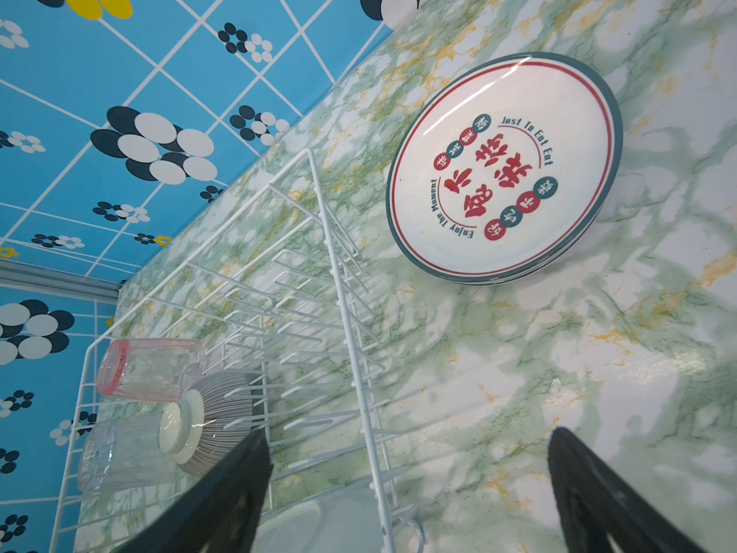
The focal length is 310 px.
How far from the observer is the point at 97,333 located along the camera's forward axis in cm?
85.5

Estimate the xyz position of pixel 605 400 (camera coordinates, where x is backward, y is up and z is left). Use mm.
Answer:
(-194, -80, -163)

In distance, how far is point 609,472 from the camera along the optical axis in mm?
65

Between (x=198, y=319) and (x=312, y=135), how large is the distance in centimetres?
35.3

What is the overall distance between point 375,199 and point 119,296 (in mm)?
781

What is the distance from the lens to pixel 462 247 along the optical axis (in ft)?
0.864

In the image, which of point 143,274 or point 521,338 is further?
point 143,274

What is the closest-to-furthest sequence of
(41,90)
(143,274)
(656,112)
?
1. (656,112)
2. (41,90)
3. (143,274)

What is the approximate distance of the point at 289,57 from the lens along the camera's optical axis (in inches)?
19.55

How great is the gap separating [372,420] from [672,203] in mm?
300

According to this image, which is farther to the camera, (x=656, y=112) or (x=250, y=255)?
(x=250, y=255)

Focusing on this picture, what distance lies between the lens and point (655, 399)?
0.583ft

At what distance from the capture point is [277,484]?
14.42 inches

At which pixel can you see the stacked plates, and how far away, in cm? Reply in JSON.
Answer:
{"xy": [505, 167], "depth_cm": 25.9}

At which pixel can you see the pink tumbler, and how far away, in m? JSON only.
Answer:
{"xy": [151, 367], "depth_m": 0.434}

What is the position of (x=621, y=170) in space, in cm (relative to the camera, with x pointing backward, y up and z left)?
(-21.9, 7.9, -20.1)

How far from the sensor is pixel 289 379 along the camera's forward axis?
0.396 m

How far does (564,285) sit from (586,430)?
0.097 m

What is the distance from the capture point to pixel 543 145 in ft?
0.793
